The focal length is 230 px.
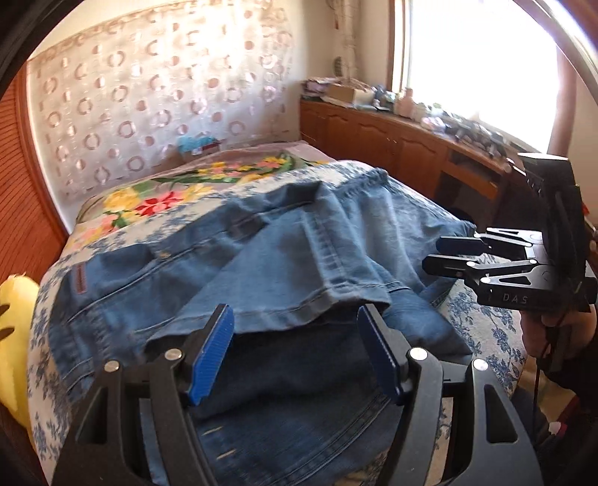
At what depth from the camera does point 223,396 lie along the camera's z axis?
117 mm

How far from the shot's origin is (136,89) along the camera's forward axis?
1.095m

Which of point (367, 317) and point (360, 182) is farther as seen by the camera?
point (360, 182)

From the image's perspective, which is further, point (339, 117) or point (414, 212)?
point (339, 117)

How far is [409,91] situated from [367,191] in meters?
1.503

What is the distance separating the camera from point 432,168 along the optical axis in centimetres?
111.2

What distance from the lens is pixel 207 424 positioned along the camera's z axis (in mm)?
103

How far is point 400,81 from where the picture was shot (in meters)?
1.402

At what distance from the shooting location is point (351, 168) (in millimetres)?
444

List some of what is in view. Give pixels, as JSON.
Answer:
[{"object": "yellow plush toy", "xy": [11, 336]}]

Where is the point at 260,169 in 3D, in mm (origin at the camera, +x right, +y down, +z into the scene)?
(-184, -399, 1104)

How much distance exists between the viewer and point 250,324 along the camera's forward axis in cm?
13.0

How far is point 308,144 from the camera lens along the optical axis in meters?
2.083

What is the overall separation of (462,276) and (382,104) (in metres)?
1.839

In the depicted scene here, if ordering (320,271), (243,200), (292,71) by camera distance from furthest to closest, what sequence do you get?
(292,71)
(243,200)
(320,271)

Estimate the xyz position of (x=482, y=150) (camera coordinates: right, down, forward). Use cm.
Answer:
(109.7, -58.3, 92.8)

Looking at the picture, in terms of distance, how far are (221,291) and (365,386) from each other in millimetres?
119

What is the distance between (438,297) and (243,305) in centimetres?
17.5
